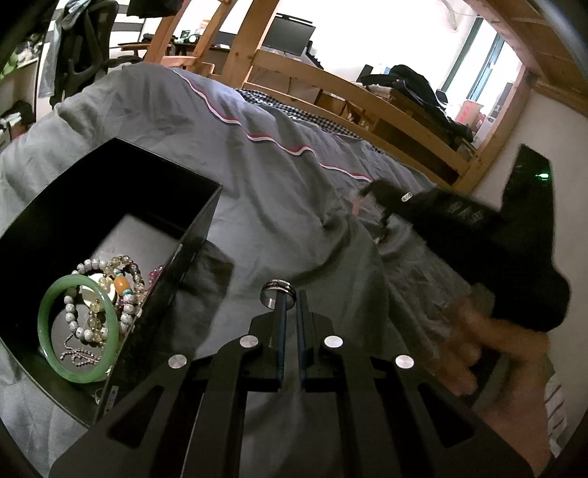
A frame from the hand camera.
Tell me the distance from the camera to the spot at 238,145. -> ~296 mm
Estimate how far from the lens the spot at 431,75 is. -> ~1201 mm
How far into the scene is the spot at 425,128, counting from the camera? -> ~689 mm
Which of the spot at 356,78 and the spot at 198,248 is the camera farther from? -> The spot at 356,78
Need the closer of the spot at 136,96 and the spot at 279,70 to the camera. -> The spot at 136,96
